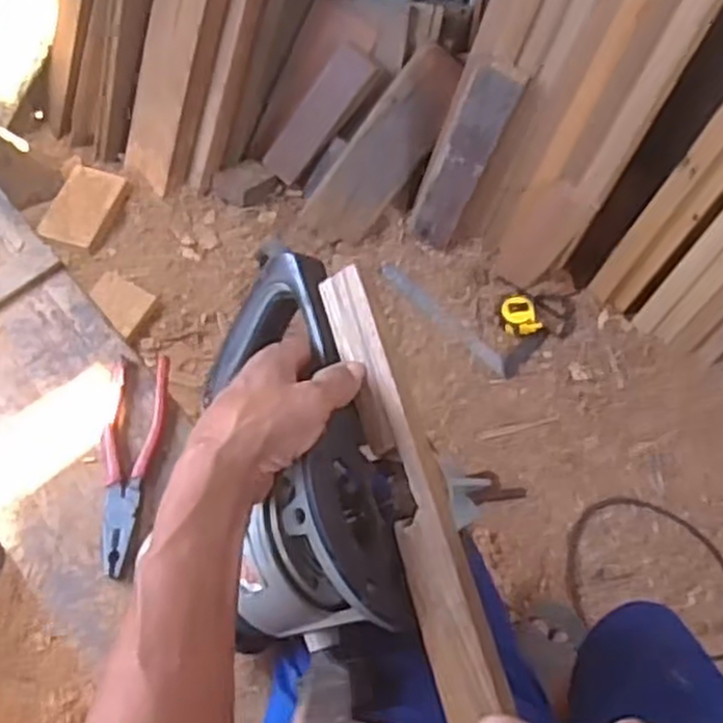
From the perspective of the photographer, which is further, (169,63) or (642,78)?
(169,63)

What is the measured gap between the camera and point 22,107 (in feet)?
4.915

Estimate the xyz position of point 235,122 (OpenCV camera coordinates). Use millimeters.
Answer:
(-229, -435, 1417)

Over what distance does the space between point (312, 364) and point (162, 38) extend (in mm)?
1003

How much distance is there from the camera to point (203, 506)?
42.9 centimetres

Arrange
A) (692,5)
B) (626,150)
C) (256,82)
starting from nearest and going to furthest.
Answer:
(692,5) < (626,150) < (256,82)

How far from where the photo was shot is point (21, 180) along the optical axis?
1.373 metres

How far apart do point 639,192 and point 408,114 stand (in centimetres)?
40.6

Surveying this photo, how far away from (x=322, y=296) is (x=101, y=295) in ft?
2.999

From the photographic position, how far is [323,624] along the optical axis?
0.529 metres

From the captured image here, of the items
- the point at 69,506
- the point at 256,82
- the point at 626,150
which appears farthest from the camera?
the point at 256,82

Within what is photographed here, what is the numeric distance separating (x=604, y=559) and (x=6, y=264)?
95.7cm

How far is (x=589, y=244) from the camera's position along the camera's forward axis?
1391 mm

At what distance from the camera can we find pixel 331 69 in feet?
4.543

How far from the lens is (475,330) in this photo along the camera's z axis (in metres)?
1.424

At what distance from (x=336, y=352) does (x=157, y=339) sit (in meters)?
0.860

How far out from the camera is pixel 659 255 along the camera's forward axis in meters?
1.333

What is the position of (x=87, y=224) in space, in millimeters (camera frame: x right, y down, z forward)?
(-493, -246, 1405)

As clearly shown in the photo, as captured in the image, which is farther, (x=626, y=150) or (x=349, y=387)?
(x=626, y=150)

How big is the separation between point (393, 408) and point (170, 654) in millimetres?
195

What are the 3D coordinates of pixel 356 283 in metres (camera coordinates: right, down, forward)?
(-0.003, -0.053, 0.537)

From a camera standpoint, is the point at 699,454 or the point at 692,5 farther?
the point at 699,454

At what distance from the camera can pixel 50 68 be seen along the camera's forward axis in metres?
1.505
